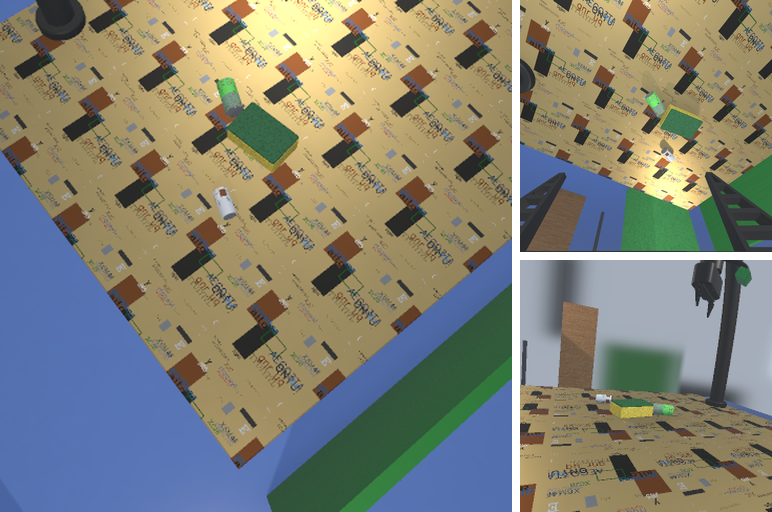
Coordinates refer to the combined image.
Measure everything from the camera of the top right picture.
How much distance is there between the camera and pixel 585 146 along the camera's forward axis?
487 mm

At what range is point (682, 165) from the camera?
1.799ft

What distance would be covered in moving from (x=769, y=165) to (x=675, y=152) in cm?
45.6

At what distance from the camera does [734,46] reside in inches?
13.60

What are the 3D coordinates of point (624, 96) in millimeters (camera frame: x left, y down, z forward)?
(61, -83, 402)

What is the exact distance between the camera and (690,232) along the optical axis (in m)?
1.32

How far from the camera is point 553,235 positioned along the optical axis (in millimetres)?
1486

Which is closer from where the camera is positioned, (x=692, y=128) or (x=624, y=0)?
(x=624, y=0)

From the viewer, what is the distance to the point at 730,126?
0.46 meters

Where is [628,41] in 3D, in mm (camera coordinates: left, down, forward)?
(43, -200, 333)

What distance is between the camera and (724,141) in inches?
19.51

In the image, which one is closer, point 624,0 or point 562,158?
point 624,0

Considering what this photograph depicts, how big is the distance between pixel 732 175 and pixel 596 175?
158.3 centimetres

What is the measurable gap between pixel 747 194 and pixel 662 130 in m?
0.53

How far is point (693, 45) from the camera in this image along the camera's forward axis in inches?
13.45

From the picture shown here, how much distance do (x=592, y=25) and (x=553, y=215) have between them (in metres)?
2.03

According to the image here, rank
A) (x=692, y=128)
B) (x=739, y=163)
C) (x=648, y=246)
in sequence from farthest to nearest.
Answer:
(x=648, y=246)
(x=739, y=163)
(x=692, y=128)
